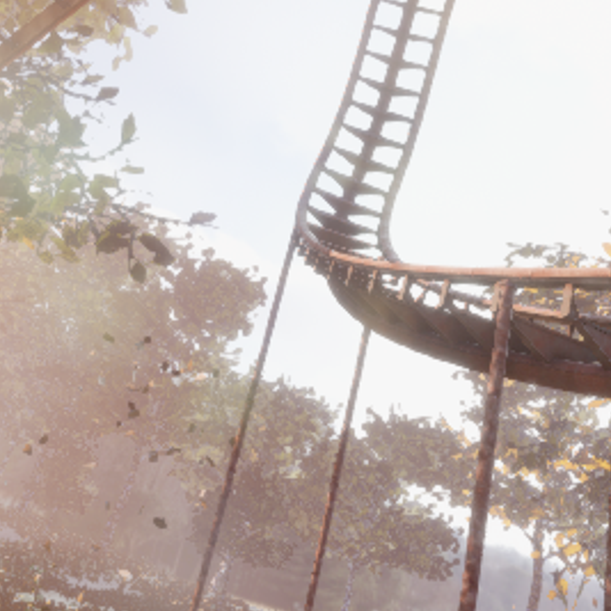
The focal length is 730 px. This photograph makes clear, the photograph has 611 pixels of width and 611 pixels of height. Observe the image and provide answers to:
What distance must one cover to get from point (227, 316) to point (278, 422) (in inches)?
550

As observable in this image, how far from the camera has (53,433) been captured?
3191 inches

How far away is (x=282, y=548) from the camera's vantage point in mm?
54555

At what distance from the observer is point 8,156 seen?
13102 mm

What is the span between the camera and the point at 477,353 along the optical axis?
10181 mm

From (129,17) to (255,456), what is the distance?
66.3 metres

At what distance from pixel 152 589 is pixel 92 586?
18.1ft

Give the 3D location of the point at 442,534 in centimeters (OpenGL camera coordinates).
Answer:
(1193, -1923, -6988)

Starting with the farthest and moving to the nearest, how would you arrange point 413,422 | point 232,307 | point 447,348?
point 413,422
point 232,307
point 447,348

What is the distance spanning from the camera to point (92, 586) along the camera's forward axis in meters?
47.9

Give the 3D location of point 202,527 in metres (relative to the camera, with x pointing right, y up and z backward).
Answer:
(-7.42, -14.95, -55.25)

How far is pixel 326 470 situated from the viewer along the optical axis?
234 feet

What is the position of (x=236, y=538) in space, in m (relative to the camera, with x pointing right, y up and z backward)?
(-4.68, -14.73, -51.92)

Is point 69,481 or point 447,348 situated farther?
point 69,481

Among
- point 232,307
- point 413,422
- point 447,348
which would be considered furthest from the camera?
point 413,422

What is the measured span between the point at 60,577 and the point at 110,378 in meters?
18.4

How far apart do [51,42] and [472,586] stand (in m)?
8.82

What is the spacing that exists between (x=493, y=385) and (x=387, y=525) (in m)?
62.6

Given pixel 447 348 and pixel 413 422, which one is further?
pixel 413 422

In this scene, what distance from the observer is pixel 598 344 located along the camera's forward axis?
26.7 feet

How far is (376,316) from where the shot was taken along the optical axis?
515 inches

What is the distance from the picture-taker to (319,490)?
240 ft
